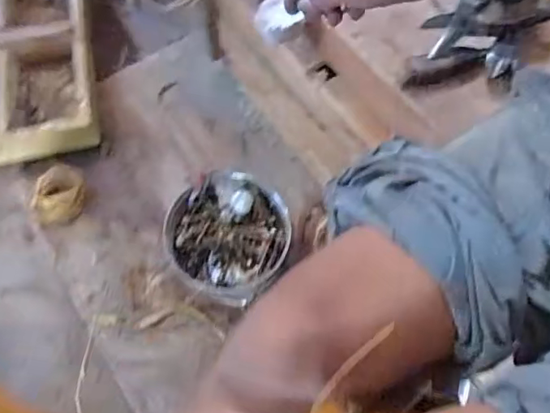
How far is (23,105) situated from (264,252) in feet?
1.597

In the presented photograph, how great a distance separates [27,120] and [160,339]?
0.444m

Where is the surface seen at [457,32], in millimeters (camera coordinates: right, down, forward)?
(182, -172, 532)

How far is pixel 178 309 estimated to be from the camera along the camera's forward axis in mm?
746

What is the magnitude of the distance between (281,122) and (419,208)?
16.87 inches

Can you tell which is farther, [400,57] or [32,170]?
[32,170]

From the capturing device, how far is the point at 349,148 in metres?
0.645

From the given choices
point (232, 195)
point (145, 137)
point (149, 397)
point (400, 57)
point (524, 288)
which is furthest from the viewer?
point (145, 137)

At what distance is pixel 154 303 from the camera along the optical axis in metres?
0.752

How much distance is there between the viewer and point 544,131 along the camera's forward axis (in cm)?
36.7

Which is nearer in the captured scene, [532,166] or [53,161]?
[532,166]

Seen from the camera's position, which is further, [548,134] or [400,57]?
[400,57]

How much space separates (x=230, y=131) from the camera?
86.1 centimetres

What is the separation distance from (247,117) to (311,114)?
0.194 metres

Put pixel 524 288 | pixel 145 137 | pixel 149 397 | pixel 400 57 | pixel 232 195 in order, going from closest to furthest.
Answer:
1. pixel 524 288
2. pixel 400 57
3. pixel 149 397
4. pixel 232 195
5. pixel 145 137

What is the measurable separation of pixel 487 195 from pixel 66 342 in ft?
2.000

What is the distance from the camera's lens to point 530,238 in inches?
13.69

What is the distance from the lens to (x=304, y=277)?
38.7 centimetres

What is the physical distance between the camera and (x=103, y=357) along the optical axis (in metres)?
0.714

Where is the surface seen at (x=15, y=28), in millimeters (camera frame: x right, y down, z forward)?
(-423, -289, 894)

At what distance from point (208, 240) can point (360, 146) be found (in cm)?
26.9

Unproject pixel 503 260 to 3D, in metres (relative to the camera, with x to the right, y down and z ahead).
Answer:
(0.152, 0.036, 0.349)

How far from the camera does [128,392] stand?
27.09 inches
